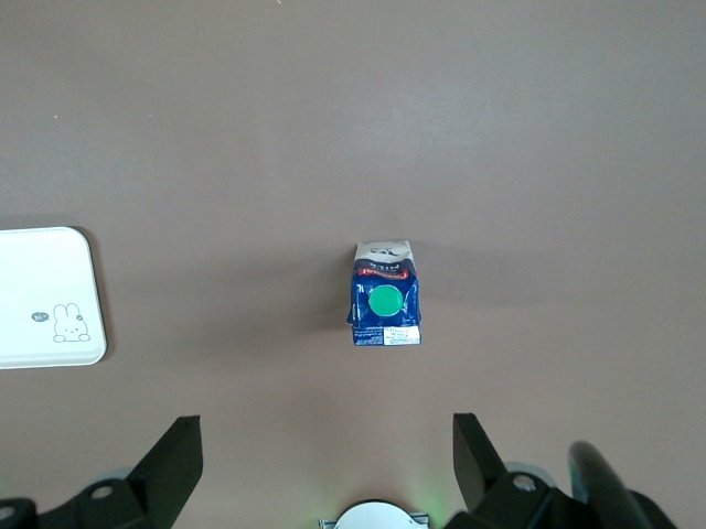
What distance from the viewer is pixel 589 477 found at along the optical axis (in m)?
0.202

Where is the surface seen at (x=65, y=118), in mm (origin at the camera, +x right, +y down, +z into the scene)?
(-418, -213, 610)

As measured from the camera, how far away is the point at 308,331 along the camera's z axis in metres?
0.664

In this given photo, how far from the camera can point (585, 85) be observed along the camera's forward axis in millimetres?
578

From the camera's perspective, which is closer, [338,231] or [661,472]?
[338,231]

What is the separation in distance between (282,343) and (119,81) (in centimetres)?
44.7

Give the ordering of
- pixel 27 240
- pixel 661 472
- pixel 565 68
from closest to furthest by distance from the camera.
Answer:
1. pixel 565 68
2. pixel 27 240
3. pixel 661 472

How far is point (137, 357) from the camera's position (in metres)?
0.682

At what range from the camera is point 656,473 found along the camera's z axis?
27.38 inches

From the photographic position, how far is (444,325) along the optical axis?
0.655 meters

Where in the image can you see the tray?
(44, 298)

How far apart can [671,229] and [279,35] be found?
621mm

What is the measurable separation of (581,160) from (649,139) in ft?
0.310

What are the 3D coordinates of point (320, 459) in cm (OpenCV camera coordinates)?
(-5.8, 32.2, 70.9)

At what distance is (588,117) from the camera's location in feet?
1.924

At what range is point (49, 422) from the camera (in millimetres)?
712

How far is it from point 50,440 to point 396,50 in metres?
0.836

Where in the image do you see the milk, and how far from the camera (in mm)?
(384, 306), 438 mm

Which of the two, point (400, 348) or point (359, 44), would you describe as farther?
point (400, 348)
